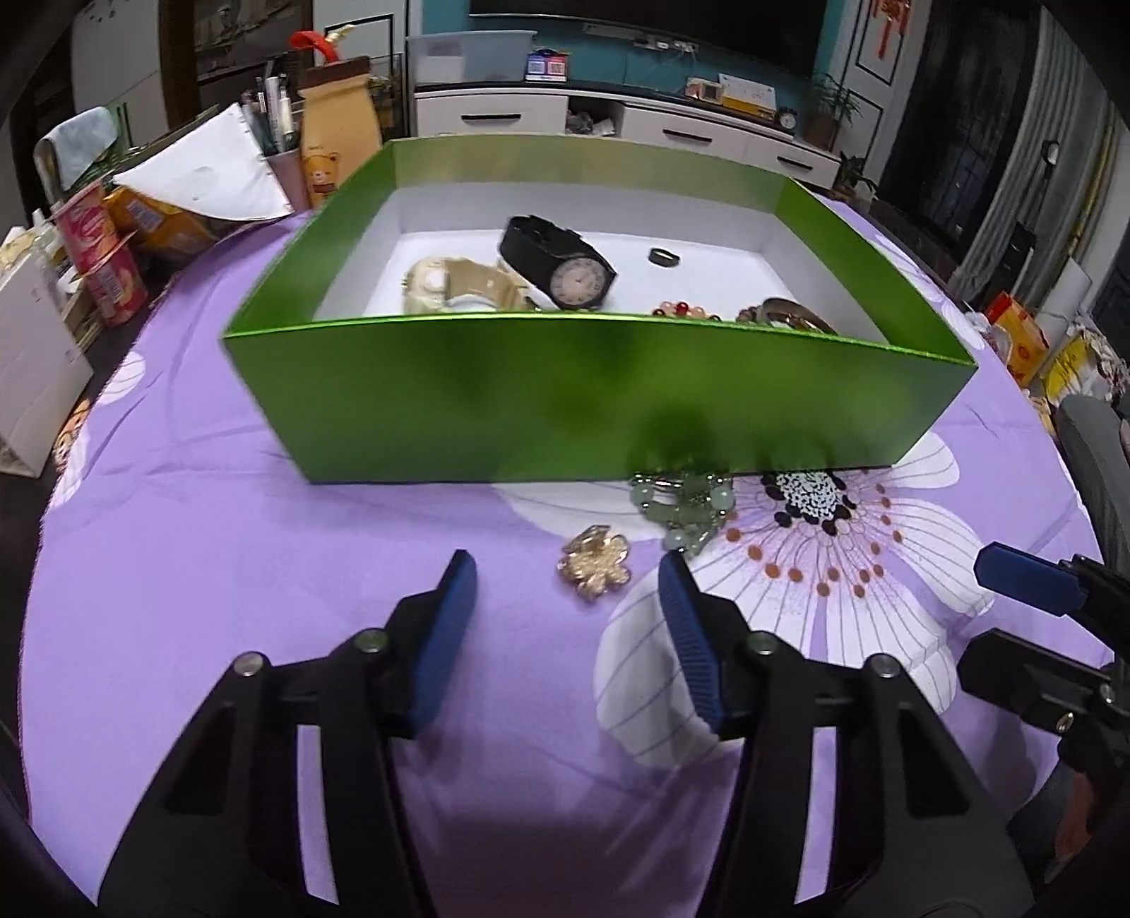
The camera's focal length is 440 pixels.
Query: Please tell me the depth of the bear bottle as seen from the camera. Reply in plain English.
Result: It's 23.9 cm away.
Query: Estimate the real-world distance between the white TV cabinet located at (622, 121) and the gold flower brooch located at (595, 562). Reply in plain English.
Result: approx 189.2 cm
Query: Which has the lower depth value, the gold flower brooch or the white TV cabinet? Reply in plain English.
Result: It looks like the gold flower brooch is nearer.
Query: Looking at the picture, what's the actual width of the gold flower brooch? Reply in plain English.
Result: About 2.2 cm, judging by the image.
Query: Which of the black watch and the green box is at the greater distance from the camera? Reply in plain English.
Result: It's the black watch.
